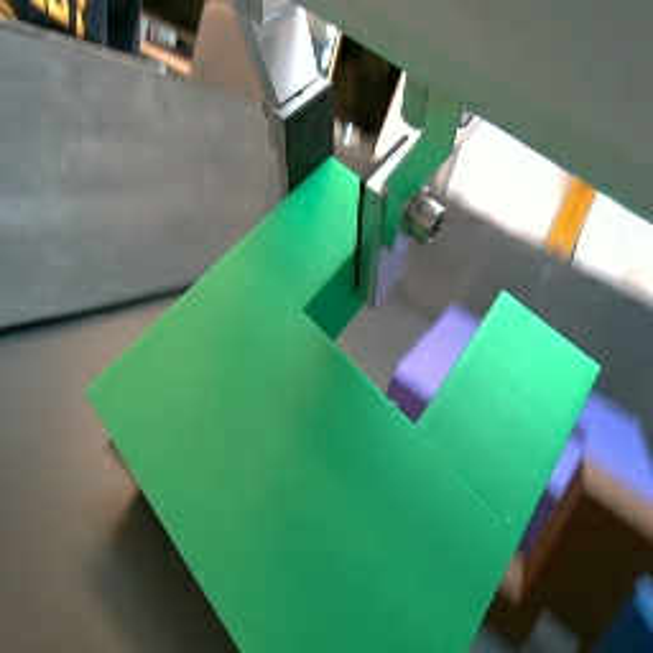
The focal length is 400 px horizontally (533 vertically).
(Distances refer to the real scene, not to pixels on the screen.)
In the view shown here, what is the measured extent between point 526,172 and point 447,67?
25.97 inches

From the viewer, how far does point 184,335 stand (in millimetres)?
115

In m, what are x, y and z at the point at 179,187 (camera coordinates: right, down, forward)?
(-0.163, -0.122, 0.464)

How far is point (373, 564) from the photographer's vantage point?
3.43 inches

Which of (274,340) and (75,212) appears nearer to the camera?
(274,340)

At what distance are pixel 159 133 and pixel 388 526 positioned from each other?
46.5 cm

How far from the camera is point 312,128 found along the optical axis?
0.135 meters

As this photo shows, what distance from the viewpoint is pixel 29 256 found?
1.043 feet

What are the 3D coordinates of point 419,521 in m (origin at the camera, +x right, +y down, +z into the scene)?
(0.023, 0.034, 0.090)

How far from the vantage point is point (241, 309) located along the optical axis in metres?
0.118

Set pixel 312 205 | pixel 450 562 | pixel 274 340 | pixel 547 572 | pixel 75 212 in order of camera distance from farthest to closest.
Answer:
pixel 75 212 > pixel 547 572 > pixel 312 205 > pixel 274 340 > pixel 450 562

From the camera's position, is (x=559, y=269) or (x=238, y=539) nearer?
(x=238, y=539)

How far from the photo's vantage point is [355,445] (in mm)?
99

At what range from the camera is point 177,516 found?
0.093m

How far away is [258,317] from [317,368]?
0.022m

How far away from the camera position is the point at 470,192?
67.0 cm

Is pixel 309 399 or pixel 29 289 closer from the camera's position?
pixel 309 399

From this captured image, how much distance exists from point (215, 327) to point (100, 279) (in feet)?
0.984

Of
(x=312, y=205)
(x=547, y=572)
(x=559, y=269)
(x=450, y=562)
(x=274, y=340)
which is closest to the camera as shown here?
(x=450, y=562)

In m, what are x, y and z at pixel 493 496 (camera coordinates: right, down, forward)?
(0.041, 0.030, 0.092)

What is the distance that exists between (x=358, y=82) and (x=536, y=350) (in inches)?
127.54

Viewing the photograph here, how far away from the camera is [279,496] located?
94 millimetres

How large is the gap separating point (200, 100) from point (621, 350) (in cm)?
61.1
